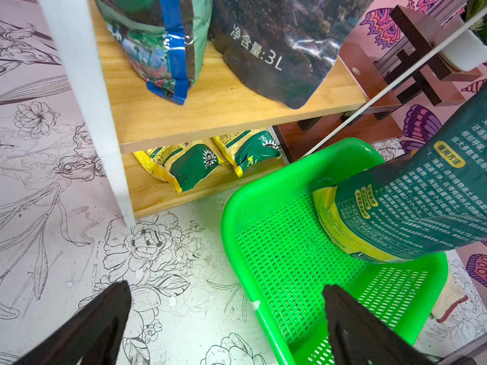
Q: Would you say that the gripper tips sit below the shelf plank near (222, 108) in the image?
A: yes
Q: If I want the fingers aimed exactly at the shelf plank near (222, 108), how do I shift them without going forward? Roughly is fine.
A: 0 centimetres to the left, 6 centimetres up
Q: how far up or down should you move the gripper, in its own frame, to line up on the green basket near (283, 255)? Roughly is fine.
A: 18 centimetres down
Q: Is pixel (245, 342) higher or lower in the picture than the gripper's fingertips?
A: lower
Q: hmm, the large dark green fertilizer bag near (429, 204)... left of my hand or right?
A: right
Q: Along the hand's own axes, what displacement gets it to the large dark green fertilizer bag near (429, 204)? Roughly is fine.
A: 23 centimetres to the right, 4 centimetres down, 13 centimetres forward
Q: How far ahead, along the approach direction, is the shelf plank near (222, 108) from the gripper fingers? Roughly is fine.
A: 11 centimetres
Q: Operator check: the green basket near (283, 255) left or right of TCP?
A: right
